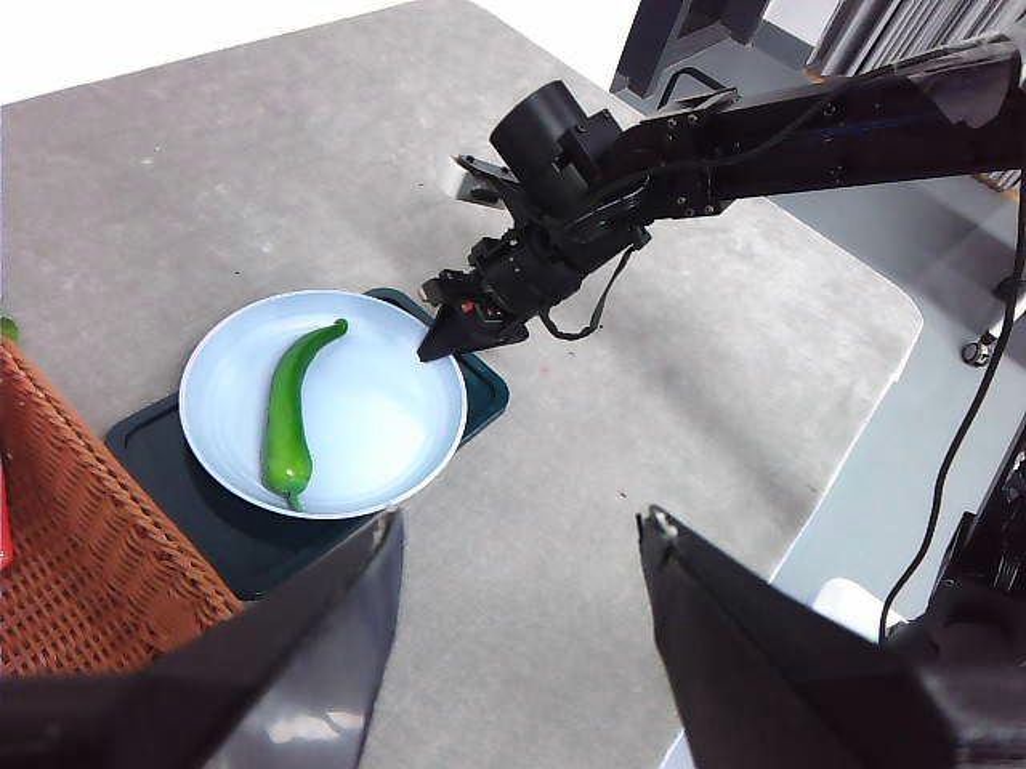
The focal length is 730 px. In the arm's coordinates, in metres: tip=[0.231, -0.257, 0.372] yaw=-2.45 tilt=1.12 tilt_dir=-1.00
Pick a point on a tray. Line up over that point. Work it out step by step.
Tray: pixel (242, 537)
Going straight down, the gripper lands: below the image
Gap right in the image ≈ -0.107 m
Gap up in the image ≈ 0.190 m
Image right, in the arm's axes = (cos(yaw), sin(yaw)) = (cos(-2.45), sin(-2.45)) = (-0.770, -0.638)
Image up, in the arm's axes = (-sin(yaw), cos(yaw)) = (0.638, -0.770)
Move = gap right × image right + gap up × image up = -0.107 × (-0.770, -0.638) + 0.190 × (0.638, -0.770) = (0.204, -0.078) m
New position = tip + move = (0.231, -0.257) + (0.204, -0.078) = (0.435, -0.335) m
Length of the move = √(0.204² + (-0.078)²) = 0.218 m
Lined up before the move (within 0.02 m)? 0.218 ≥ 0.02, so no
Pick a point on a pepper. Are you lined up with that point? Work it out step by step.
Pepper: pixel (292, 420)
Going straight down, the gripper lands: below the image
Gap right in the image ≈ -0.094 m
Gap up in the image ≈ 0.277 m
Image right, in the arm's axes = (cos(yaw), sin(yaw)) = (cos(-2.45), sin(-2.45)) = (-0.770, -0.638)
Image up, in the arm's axes = (-sin(yaw), cos(yaw)) = (0.638, -0.770)
Move = gap right × image right + gap up × image up = -0.094 × (-0.770, -0.638) + 0.277 × (0.638, -0.770) = (0.249, -0.153) m
New position = tip + move = (0.231, -0.257) + (0.249, -0.153) = (0.480, -0.410) m
Length of the move = √(0.249² + (-0.153)²) = 0.292 m
Lined up (within 0.02 m)? 0.292 ≥ 0.02, so no
